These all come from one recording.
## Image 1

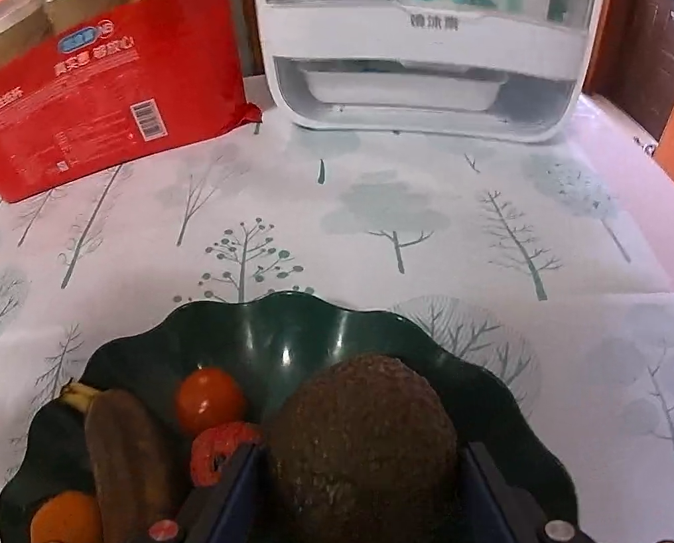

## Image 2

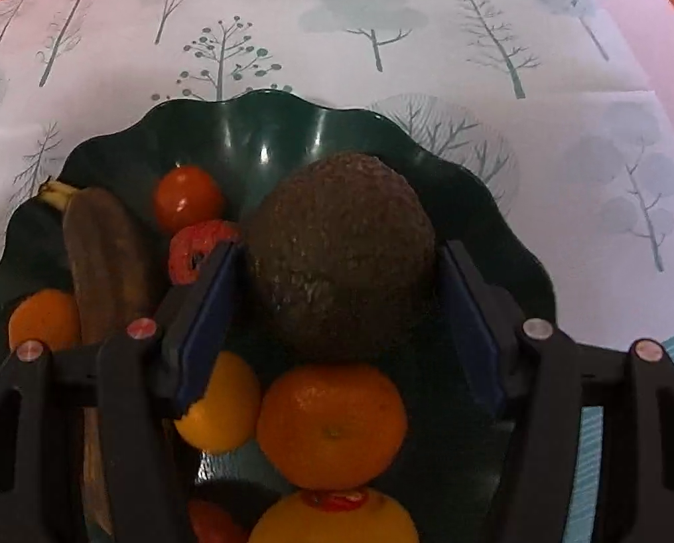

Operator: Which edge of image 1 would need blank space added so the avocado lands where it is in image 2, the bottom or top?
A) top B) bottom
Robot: B) bottom
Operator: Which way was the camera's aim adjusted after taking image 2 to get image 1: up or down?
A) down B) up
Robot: B) up
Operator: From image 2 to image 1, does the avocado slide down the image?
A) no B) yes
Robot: B) yes
